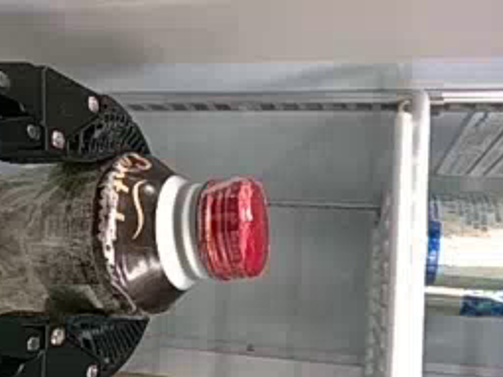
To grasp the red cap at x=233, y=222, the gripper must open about 2 cm.
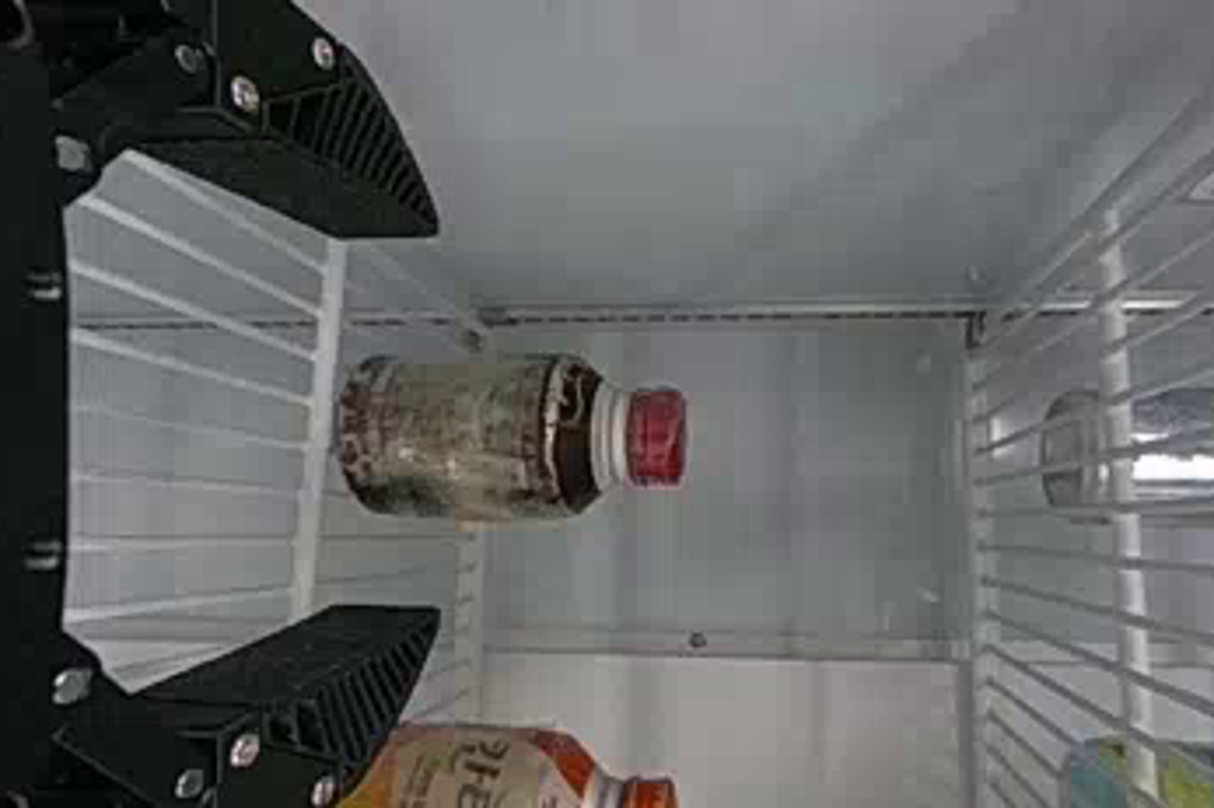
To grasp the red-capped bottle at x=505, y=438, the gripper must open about 6 cm.
